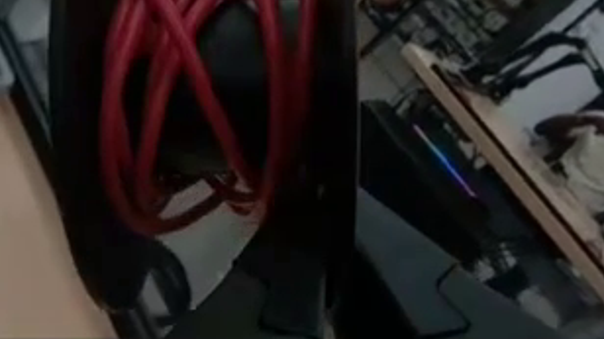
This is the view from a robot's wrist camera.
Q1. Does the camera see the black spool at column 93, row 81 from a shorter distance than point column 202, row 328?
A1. No

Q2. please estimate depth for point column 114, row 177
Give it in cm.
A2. Approximately 10.8 cm

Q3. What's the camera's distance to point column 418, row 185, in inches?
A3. Approximately 79.2 in

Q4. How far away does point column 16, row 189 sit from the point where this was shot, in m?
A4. Approximately 0.466 m

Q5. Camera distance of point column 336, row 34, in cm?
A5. Approximately 9.6 cm

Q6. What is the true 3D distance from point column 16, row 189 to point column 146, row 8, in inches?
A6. Approximately 15.9 in

